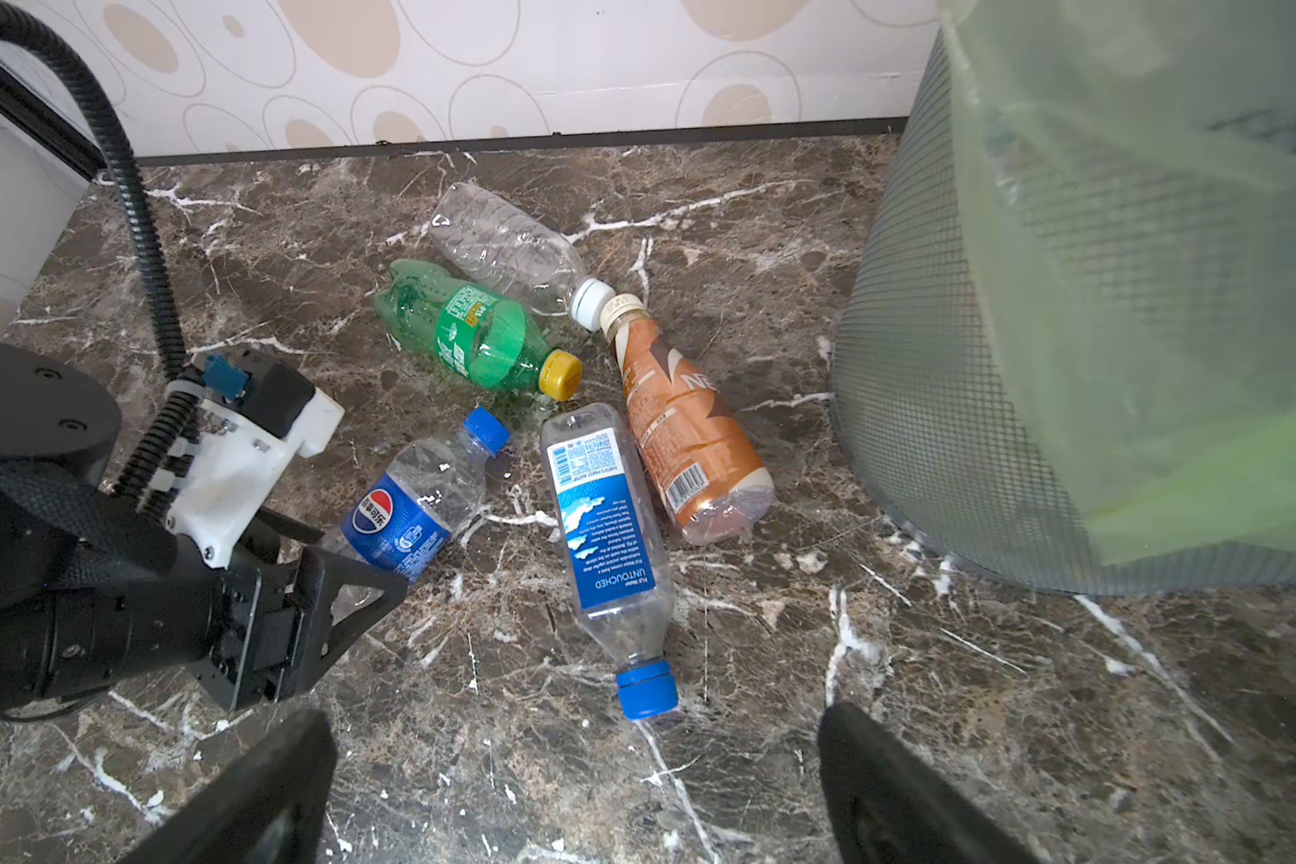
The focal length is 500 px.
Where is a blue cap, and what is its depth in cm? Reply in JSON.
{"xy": [648, 686], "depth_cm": 25.5}
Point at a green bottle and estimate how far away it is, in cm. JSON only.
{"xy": [443, 314], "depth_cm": 33.8}
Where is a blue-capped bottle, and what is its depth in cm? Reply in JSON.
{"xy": [618, 567], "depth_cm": 26.3}
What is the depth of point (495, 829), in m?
0.29
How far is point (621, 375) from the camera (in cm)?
36.3
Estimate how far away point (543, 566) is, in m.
0.33
